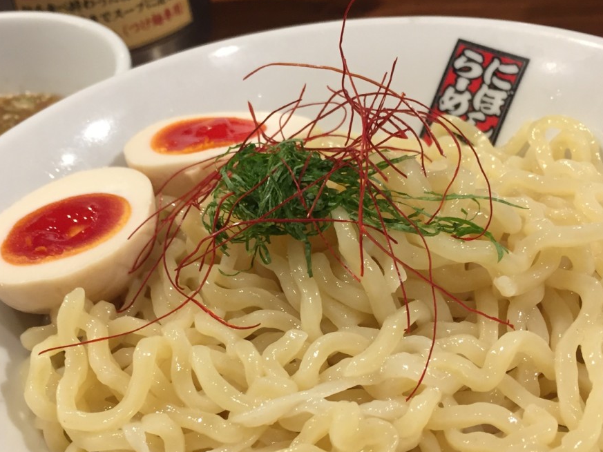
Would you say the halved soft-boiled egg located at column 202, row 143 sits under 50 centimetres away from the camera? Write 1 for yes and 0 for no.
1
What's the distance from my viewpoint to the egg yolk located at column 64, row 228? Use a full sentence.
The egg yolk located at column 64, row 228 appears at a camera distance of 26.0 centimetres.
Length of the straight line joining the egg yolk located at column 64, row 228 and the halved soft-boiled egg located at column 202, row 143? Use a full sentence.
The egg yolk located at column 64, row 228 and the halved soft-boiled egg located at column 202, row 143 are 5.1 centimetres apart.
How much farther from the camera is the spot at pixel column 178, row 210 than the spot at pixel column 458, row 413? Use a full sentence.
Seen from the camera, the spot at pixel column 178, row 210 lies further off than the spot at pixel column 458, row 413 by about 4.5 centimetres.
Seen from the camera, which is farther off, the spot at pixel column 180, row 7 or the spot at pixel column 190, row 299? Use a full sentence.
Seen from the camera, of the spot at pixel column 180, row 7 and the spot at pixel column 190, row 299 the further one is the spot at pixel column 180, row 7.
